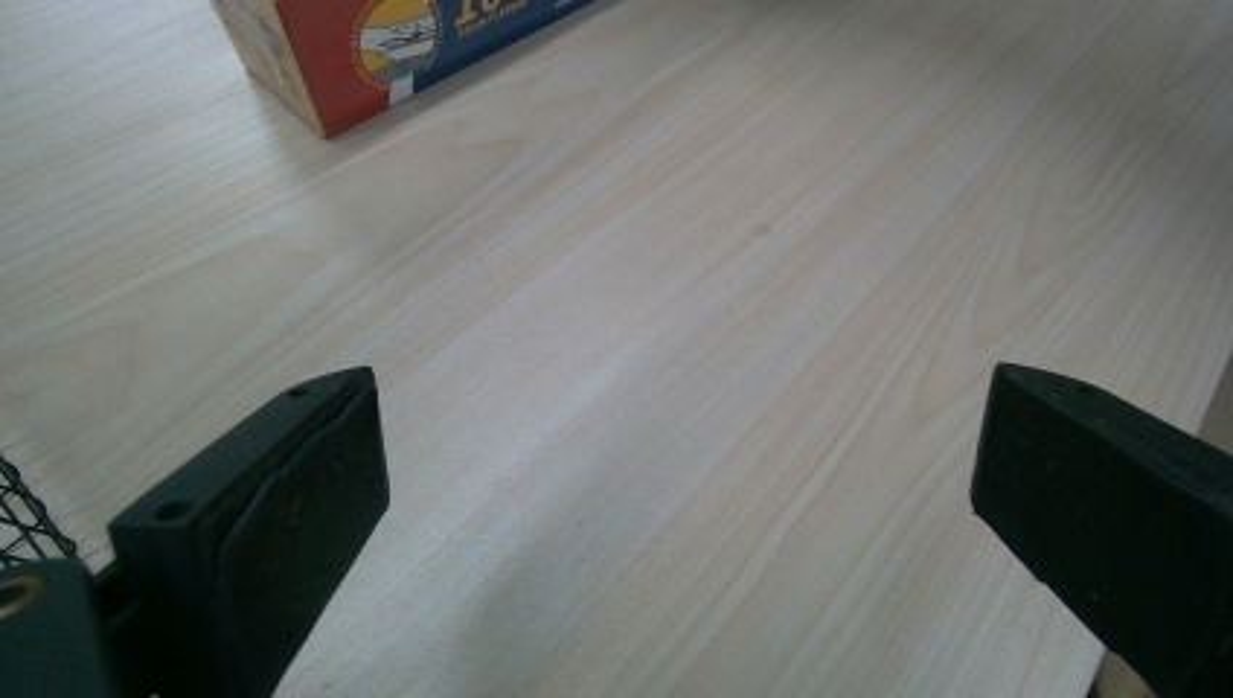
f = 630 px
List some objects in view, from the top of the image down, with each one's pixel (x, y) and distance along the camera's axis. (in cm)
- red and blue cardboard box: [335, 65]; 20.5 cm
- black wire mesh basket: [30, 539]; 14.7 cm

